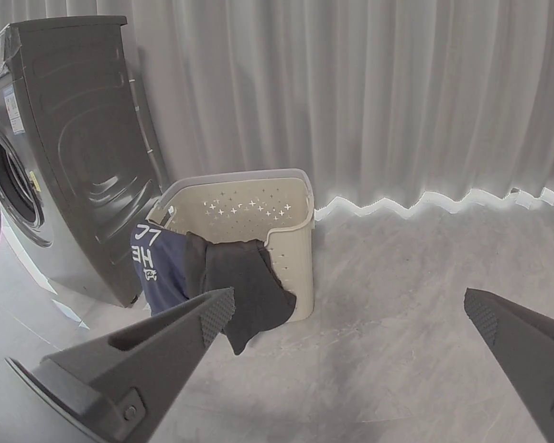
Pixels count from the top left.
<question>Give an estimate of the distance between the surface at (241, 354) and the surface at (153, 134).</question>
<answer>Roughly 84.7 centimetres in a straight line.</answer>
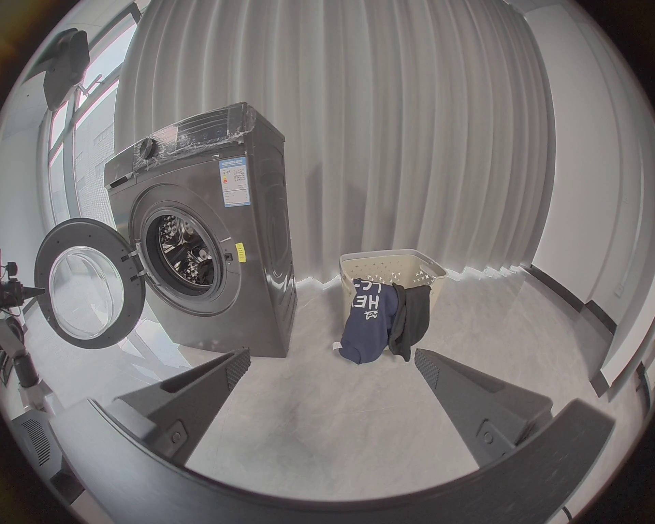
<question>Give an estimate of the distance between the navy shirt near (368, 321) and the beige laundry basket near (393, 265).</question>
<answer>Roughly 37.7 centimetres in a straight line.</answer>
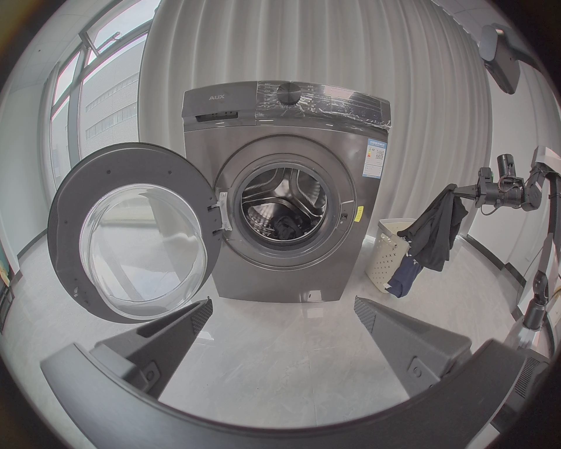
<question>Give an estimate of the distance between the surface at (232, 349) and the dark blue cloth near (406, 281).</question>
<answer>Roughly 80.0 centimetres in a straight line.</answer>
